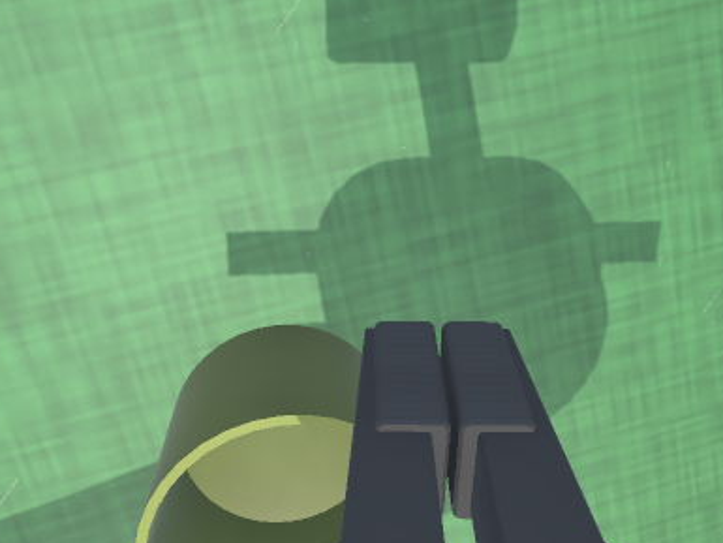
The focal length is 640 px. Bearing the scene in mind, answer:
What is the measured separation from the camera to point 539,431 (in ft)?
0.253

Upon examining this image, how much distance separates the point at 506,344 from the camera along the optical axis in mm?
91

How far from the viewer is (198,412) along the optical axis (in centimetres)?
20.7

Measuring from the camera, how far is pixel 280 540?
265mm

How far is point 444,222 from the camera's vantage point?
0.257 metres

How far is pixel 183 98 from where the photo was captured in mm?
232

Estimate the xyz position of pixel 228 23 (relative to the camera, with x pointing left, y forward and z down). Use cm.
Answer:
(4.7, 22.7, -8.8)

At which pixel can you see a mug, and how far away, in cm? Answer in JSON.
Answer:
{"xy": [252, 480], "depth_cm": 26.9}

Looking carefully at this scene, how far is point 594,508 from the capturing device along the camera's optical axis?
0.303 meters

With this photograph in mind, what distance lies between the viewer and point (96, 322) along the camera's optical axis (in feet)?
0.812

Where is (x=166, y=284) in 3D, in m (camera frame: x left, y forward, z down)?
(0.075, 0.248, 0.005)
